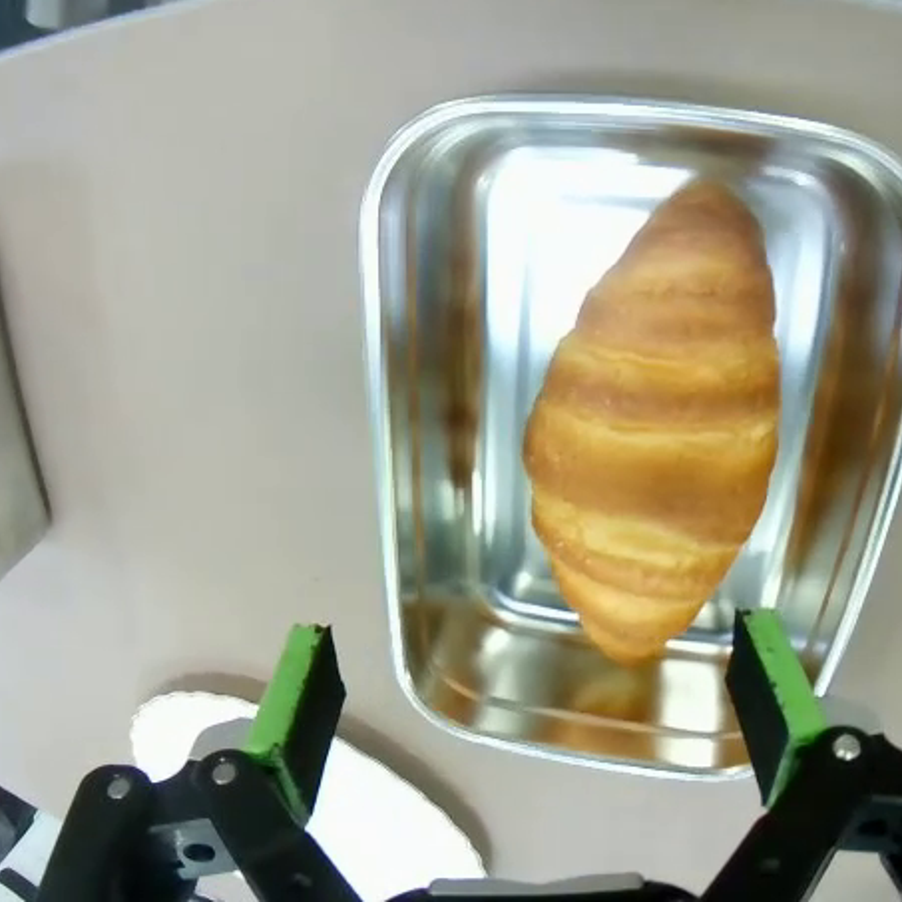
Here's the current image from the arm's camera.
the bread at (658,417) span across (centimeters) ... 6.2
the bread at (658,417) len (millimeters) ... 114
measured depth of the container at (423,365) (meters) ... 0.189
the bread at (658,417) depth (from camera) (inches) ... 6.6
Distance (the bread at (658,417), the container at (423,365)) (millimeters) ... 63
